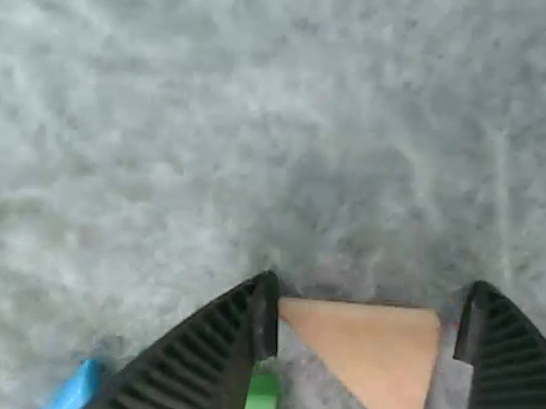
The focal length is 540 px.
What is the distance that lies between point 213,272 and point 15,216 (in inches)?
1.64

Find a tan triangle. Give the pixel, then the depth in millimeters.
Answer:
(369, 356), 116 millimeters

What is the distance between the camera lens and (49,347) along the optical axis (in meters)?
0.127

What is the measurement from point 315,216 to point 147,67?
1.70 inches

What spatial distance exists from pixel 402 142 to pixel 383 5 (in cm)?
2.6

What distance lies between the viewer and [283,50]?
0.101 metres

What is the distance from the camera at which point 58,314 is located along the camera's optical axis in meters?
0.124

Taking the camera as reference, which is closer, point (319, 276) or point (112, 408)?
point (112, 408)

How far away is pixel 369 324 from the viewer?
0.375 feet

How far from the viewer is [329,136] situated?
0.346 ft

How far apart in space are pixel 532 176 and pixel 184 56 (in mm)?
72

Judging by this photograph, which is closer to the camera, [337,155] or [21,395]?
[337,155]

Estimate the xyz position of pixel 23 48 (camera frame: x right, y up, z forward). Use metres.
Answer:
(-0.046, 0.029, 0.105)

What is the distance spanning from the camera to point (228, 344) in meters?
0.100

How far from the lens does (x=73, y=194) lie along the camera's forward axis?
0.114m

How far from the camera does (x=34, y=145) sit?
11.1 centimetres

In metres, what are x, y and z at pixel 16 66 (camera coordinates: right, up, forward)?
(-0.048, 0.026, 0.106)
